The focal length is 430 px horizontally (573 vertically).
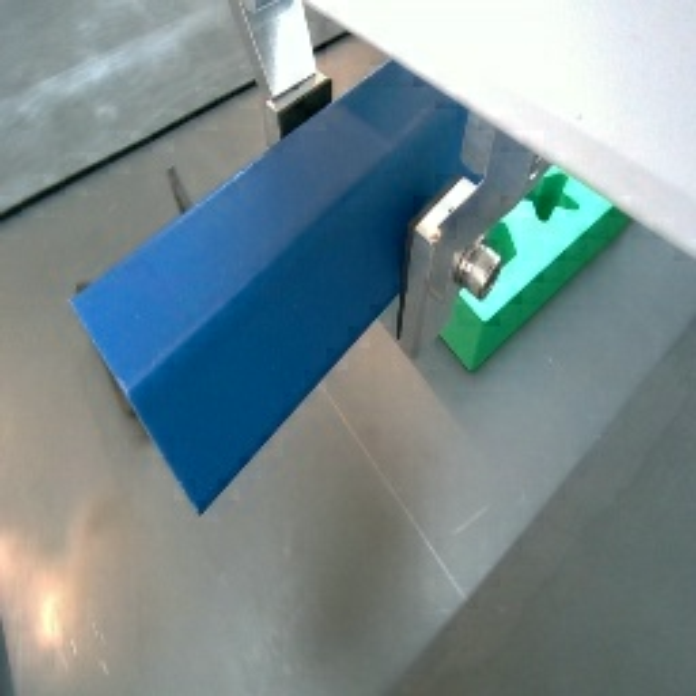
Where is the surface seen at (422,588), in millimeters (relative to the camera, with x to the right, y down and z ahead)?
(53, 115, 269)

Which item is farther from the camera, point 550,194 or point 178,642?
point 550,194

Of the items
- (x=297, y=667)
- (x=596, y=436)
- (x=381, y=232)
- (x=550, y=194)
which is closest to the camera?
(x=381, y=232)

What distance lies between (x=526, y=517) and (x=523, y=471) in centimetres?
2.5

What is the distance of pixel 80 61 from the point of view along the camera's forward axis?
472 millimetres

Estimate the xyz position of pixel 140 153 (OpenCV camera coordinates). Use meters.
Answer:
(-0.235, -0.171, 0.495)

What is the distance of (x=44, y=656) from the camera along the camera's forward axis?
0.26m

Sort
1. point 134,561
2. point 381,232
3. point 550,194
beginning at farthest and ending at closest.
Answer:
point 550,194 → point 134,561 → point 381,232

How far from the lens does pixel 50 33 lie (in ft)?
1.52

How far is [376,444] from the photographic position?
0.32 metres

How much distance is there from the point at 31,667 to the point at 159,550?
0.276 feet

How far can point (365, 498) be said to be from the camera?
0.30 meters

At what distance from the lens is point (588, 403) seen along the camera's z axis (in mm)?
322

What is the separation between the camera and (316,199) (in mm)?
103

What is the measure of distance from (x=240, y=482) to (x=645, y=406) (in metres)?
0.29

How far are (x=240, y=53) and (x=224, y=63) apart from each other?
0.97 inches

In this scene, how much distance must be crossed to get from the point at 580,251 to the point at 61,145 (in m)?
0.53

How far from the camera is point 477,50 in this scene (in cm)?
6.3

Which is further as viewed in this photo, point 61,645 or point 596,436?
point 596,436

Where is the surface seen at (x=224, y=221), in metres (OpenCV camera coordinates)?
(-0.028, -0.023, 0.102)

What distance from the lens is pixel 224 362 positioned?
0.300ft

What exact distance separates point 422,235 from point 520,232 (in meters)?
0.27

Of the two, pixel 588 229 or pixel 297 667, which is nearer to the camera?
pixel 297 667
